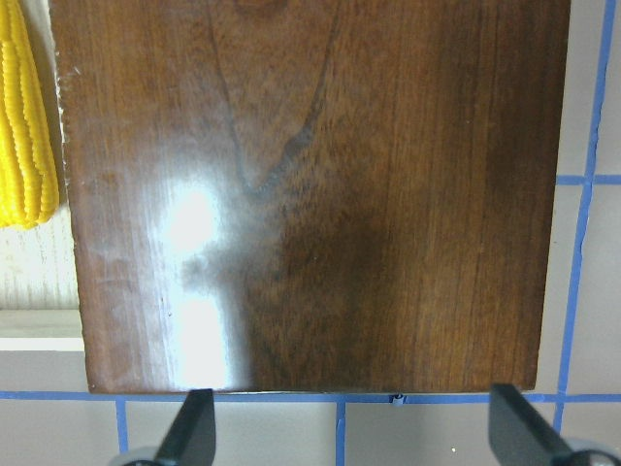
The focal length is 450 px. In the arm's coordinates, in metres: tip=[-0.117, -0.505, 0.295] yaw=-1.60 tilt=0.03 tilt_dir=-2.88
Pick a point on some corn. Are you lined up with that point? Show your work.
Corn: pixel (29, 183)
Where the gripper would land: (335, 315)
Offset right in the image ≈ -0.193 m
Offset up in the image ≈ 0.075 m
Image right, in the arm's axes = (cos(yaw), sin(yaw)) = (cos(-1.60), sin(-1.60)) = (-0.029, -1.000)
Image up, in the arm's axes = (-sin(yaw), cos(yaw)) = (1.000, -0.029)
Move = offset right × image right + offset up × image up = -0.193 × (-0.029, -1.000) + 0.075 × (1.000, -0.029) = (0.081, 0.191) m
Goal = tip + move = (-0.117, -0.505) + (0.081, 0.191) = (-0.036, -0.314) m
Length of the move = √(0.081² + 0.191²) = 0.207 m
Lined up (within 0.02 m)? 0.207 ≥ 0.02, so no
